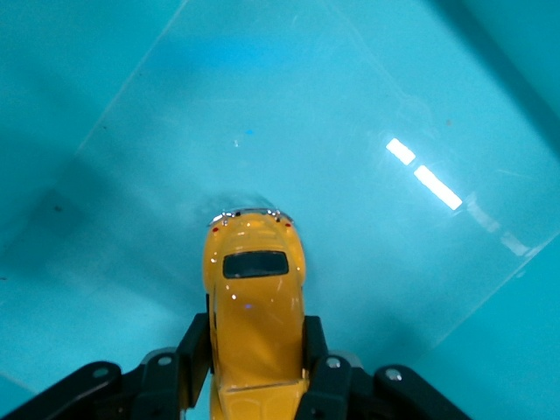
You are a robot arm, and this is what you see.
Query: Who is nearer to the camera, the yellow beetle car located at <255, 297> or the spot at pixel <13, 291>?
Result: The yellow beetle car located at <255, 297> is nearer.
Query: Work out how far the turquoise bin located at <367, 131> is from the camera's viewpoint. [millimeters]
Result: About 164 millimeters from the camera.
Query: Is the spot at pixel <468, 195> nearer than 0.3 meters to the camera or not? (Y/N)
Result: Y
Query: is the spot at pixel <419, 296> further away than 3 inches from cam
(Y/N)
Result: Y
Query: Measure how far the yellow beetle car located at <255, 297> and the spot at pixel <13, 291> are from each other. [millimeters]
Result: Straight line: 134 millimeters.
